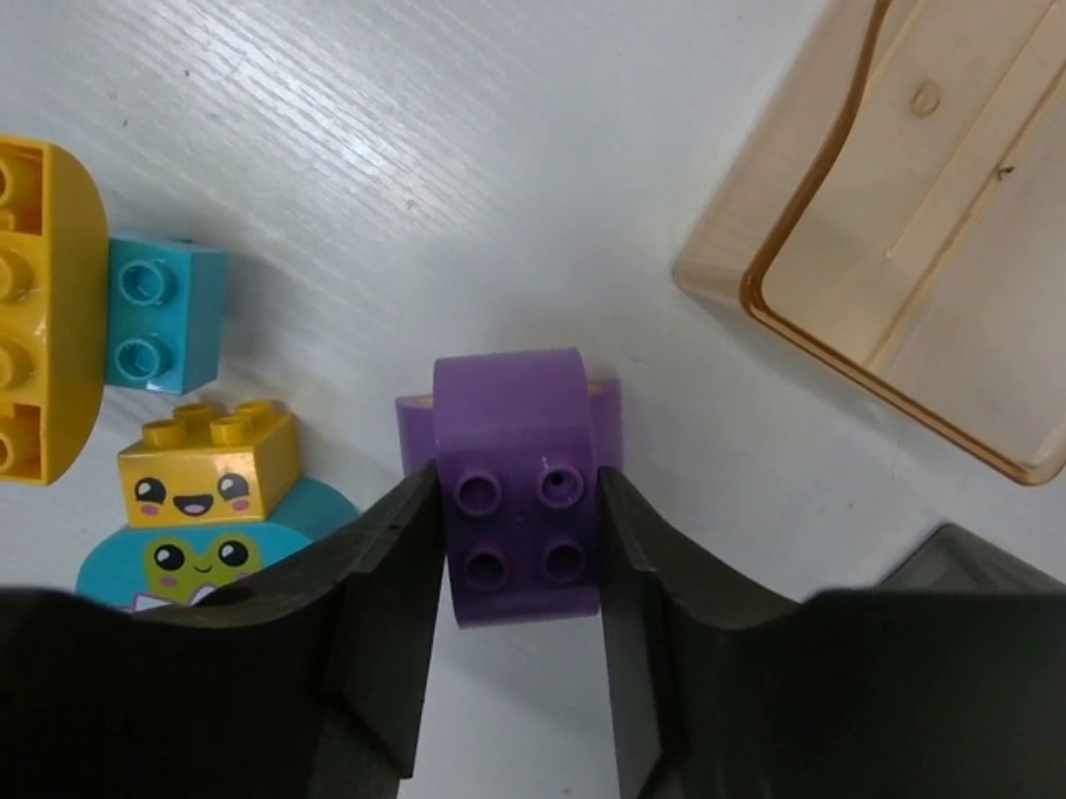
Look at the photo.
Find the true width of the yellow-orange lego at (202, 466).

4.2 centimetres.

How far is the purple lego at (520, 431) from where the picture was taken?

12.9 centimetres.

